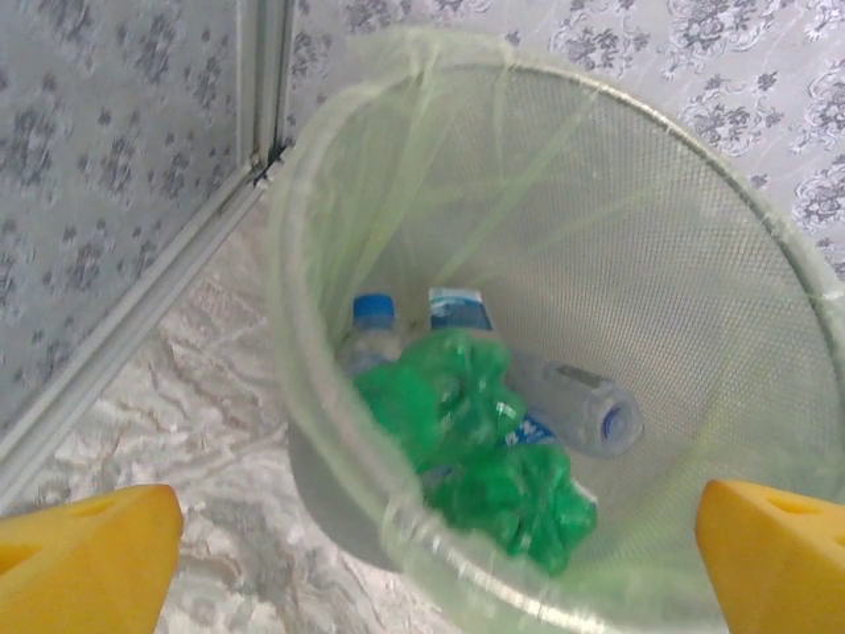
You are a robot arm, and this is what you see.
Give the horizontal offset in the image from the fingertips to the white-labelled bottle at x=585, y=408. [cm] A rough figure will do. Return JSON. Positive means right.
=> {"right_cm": 10}
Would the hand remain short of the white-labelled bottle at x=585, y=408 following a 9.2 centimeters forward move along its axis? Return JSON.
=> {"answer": true}
